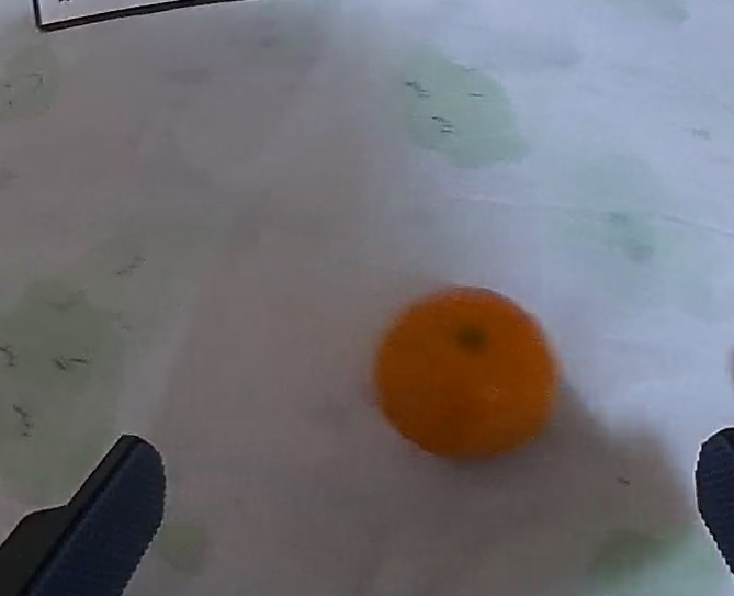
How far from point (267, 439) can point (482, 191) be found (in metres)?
0.104

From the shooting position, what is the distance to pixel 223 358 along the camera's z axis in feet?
0.555

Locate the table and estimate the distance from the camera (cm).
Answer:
(273, 180), 21.2 cm

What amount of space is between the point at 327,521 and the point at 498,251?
9.2 cm

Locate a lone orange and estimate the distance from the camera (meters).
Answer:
[466,371], 0.133 meters

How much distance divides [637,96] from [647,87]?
0.035 feet

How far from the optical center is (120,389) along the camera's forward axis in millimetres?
163

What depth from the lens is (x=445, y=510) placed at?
14.3 centimetres

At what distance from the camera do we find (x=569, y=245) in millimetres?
194

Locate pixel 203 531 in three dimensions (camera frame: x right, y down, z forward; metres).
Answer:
(-0.037, 0.052, 0.140)

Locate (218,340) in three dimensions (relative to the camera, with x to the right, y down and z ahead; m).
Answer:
(-0.038, 0.011, 0.172)

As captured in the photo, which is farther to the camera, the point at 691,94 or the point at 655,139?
the point at 691,94

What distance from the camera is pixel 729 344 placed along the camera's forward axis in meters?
0.170

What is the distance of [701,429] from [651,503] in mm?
26

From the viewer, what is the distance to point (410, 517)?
0.467 feet

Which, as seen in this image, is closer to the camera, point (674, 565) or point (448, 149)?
point (674, 565)

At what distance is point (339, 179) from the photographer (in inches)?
8.34

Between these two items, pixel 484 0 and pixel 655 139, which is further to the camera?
pixel 484 0

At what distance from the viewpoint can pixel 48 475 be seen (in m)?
0.146
